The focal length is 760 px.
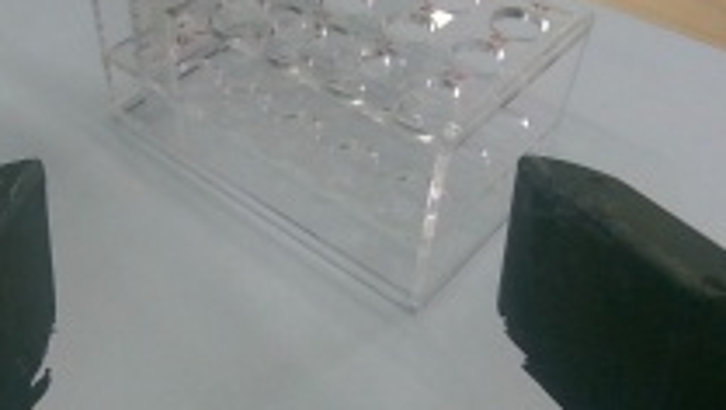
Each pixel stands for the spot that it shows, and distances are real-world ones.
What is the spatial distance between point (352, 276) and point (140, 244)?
2.96 inches

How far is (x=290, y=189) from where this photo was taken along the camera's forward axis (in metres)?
0.272

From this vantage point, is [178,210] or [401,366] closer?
[401,366]

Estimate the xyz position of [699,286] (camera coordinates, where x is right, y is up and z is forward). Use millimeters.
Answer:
(31, -8, 77)

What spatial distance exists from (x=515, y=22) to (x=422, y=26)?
0.029 meters

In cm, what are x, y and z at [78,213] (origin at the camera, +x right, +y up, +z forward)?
(-10.5, -0.3, 26.6)

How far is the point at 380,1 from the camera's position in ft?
0.820

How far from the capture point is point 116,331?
0.232 meters

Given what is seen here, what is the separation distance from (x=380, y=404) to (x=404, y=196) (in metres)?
0.064

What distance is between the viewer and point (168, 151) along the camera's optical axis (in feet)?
0.968

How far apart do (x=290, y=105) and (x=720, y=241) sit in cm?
15.8

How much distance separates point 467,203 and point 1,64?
217mm

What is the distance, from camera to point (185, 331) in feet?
0.773

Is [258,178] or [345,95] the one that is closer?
[345,95]

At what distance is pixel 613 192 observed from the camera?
0.314ft

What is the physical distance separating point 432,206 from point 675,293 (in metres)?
0.139

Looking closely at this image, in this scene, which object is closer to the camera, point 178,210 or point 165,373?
point 165,373

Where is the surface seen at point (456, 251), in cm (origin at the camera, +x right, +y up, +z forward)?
(3.1, -1.6, 26.8)

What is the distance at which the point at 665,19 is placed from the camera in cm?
42.9

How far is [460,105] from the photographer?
0.214 m

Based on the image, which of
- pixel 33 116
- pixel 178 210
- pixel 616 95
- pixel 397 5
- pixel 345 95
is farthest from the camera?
pixel 616 95

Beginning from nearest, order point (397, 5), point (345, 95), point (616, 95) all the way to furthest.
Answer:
point (345, 95), point (397, 5), point (616, 95)

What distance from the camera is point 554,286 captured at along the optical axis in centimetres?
9.6
